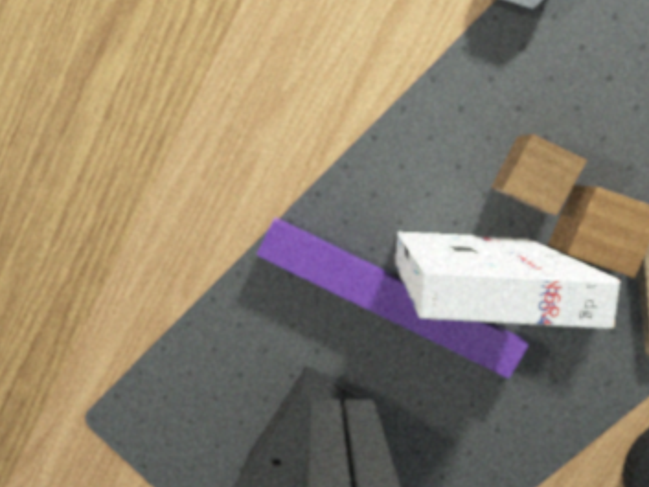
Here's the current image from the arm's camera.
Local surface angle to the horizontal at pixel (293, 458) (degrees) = 0°
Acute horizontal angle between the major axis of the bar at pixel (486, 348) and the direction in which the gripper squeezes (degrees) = 25°
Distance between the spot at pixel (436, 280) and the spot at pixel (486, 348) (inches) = 6.6 in
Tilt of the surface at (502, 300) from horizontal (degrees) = 0°
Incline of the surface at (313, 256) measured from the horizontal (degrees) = 0°
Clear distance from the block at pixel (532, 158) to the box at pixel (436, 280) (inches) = 0.8 in
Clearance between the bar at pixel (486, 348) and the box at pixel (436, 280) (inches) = 0.3 in
